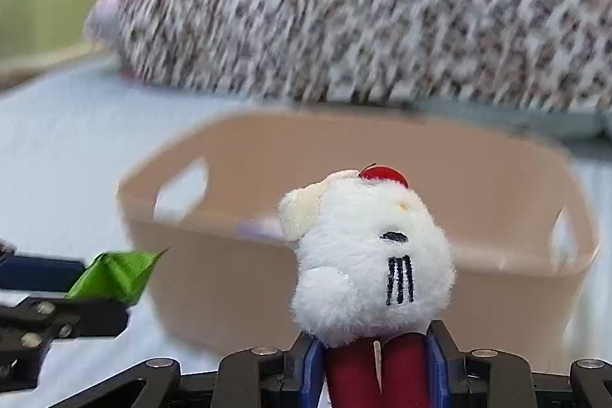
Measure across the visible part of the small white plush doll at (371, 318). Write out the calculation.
Actual span ≈ 3.6 cm
Edges: (301, 328), (443, 308)
Span in the image = √((443 − 301)² + (328 − 308)²) = 143 px
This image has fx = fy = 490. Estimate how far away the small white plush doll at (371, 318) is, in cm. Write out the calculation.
Depth = focal length × actual span ÷ span in the image = 490 × 3.6 ÷ 143 = 12.3 cm
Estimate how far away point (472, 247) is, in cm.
42.1
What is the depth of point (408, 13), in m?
0.632
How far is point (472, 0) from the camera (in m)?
0.592
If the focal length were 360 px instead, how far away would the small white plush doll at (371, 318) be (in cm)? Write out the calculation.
Depth = focal length × actual span ÷ span in the image = 360 × 3.6 ÷ 143 = 9.1 cm
